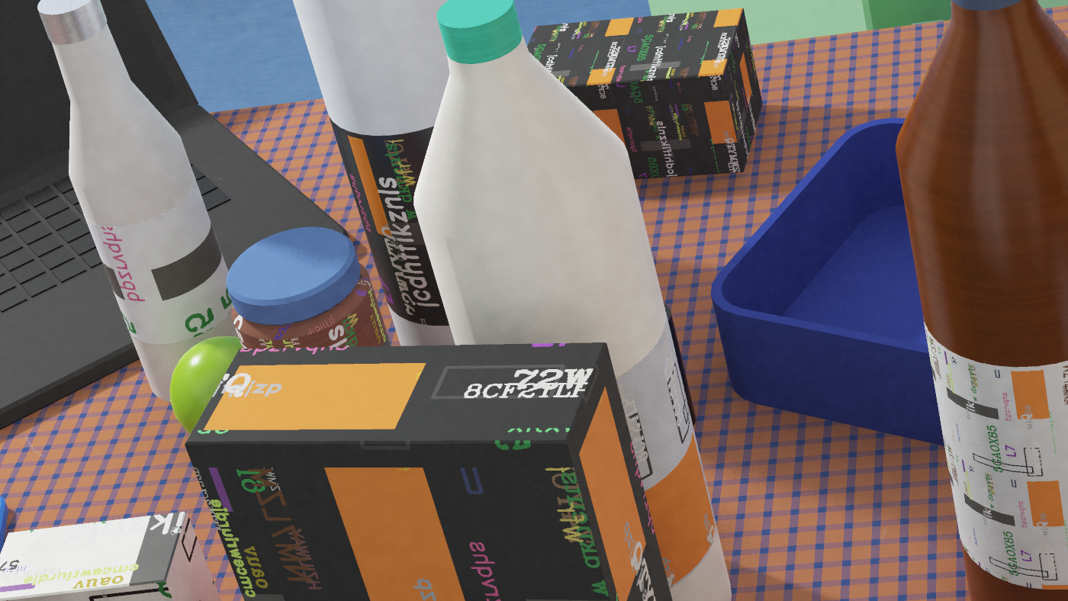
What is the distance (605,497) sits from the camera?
951mm

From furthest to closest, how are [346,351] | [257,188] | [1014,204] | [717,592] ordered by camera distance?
[257,188] > [717,592] > [346,351] > [1014,204]

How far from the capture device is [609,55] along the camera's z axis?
4.666 feet

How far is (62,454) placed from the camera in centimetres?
133.7

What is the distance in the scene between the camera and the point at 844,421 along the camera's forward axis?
121.2 cm

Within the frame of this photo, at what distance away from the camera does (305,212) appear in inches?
57.52

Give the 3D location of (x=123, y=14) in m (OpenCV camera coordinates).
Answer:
(-0.258, -0.180, 1.594)

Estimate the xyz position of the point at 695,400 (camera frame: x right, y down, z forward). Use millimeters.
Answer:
(80, 50, 1254)

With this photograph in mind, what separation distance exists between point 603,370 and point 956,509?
0.19m

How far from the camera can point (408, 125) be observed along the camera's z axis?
3.990 ft

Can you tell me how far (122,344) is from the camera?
1390 mm

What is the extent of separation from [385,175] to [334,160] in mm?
296

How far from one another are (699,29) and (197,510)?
0.40 meters

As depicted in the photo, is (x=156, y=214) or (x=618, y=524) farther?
(x=156, y=214)

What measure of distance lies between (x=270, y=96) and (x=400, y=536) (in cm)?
270.3

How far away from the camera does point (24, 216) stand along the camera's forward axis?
60.16 inches

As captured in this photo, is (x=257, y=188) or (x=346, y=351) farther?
(x=257, y=188)
